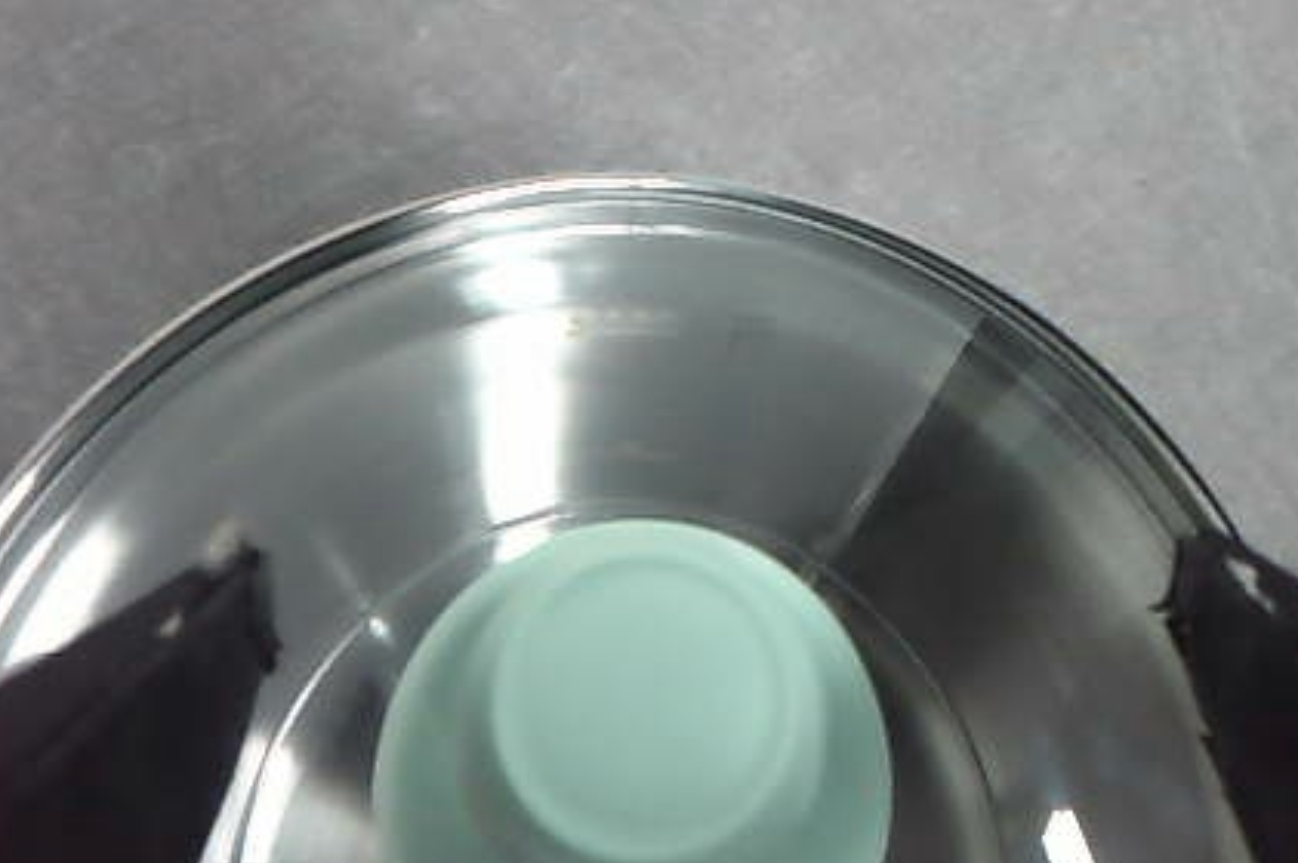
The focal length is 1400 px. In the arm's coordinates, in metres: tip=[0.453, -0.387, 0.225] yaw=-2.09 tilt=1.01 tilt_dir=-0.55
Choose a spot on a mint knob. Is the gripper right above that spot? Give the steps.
Mint knob: pixel (633, 735)
Going straight down, the gripper lands at: (736, 587)
Offset right in the picture ≈ -0.009 m
Offset up in the picture ≈ -0.013 m
Picture right, in the arm's axes = (cos(yaw), sin(yaw)) = (cos(-2.09), sin(-2.09)) = (-0.496, -0.868)
Picture up, in the arm's axes = (-sin(yaw), cos(yaw)) = (0.868, -0.496)
Move = offset right · picture right + offset up · picture up = -0.009 · (-0.496, -0.868) + (-0.013) · (0.868, -0.496) = (-0.007, 0.014) m
Goal = tip + move = (0.453, -0.387) + (-0.007, 0.014) = (0.446, -0.373) m
Distance to move = √((-0.007)² + 0.014²) = 0.016 m
Lined up (within 0.02 m)? 0.016 < 0.02, so yes
